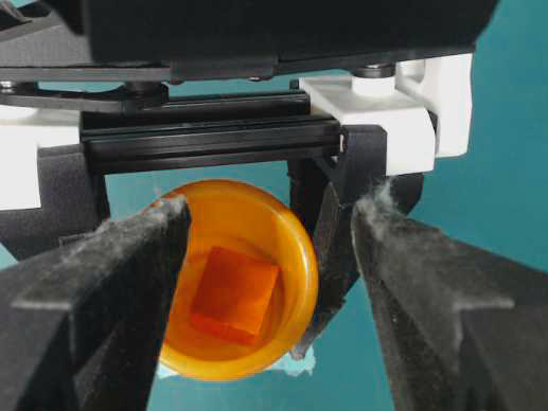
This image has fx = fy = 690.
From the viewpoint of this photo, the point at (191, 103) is 181 millimeters away.
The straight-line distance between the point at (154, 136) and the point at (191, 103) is 20 millimeters.
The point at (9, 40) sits 150 millimeters from the camera.
